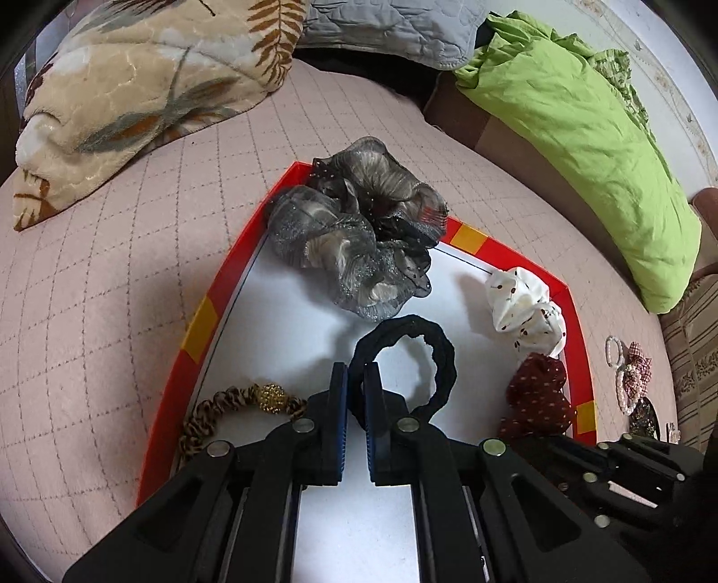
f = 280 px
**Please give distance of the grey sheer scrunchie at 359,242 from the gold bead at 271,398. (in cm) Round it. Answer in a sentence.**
The distance of the grey sheer scrunchie at 359,242 from the gold bead at 271,398 is about 8 cm.

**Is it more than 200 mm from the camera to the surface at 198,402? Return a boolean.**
False

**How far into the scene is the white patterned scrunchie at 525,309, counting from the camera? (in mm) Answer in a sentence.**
The z-distance from the camera to the white patterned scrunchie at 525,309 is 146 mm.

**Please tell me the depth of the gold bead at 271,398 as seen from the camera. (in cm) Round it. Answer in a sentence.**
The gold bead at 271,398 has a depth from the camera of 11 cm.

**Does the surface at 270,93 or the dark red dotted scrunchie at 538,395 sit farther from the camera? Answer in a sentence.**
Of the two, the surface at 270,93 and the dark red dotted scrunchie at 538,395, the farther is the surface at 270,93.

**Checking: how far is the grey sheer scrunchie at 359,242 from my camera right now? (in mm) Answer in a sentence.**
The grey sheer scrunchie at 359,242 is at a depth of 121 mm.

